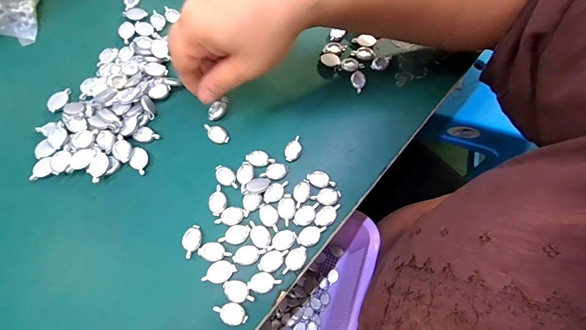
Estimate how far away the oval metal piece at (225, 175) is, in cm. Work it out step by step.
Opposite edges: (216, 166), (236, 188)
Real span ~ 2.4 cm
Apparent span = sqrt((236 - 216)**2 + (188 - 166)**2) = 30 px
Focal length ~ 310 px
Distance = focal length * real span / apparent span = 310 * 2.4 / 30 = 24.8 cm
